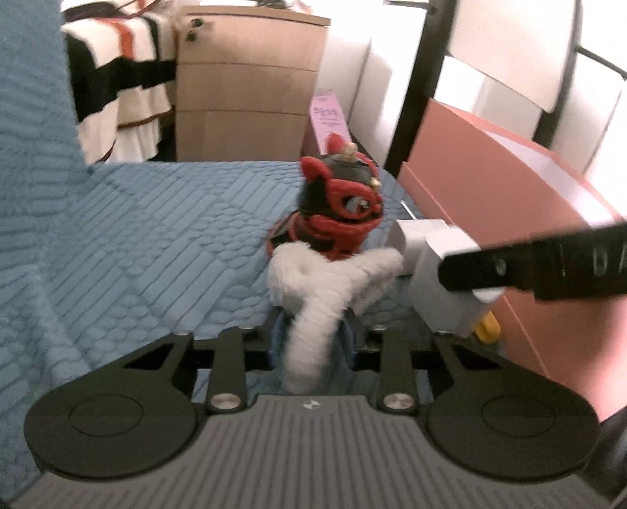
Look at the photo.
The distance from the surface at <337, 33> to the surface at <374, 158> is 594mm.
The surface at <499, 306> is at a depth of 197mm.
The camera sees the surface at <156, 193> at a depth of 254mm.
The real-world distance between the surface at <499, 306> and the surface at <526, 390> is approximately 173mm.
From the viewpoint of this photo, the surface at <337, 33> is 1026mm away.
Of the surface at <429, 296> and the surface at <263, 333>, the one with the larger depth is the surface at <429, 296>.
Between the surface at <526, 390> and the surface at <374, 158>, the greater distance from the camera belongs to the surface at <374, 158>.
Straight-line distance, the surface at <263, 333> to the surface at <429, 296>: 95mm.
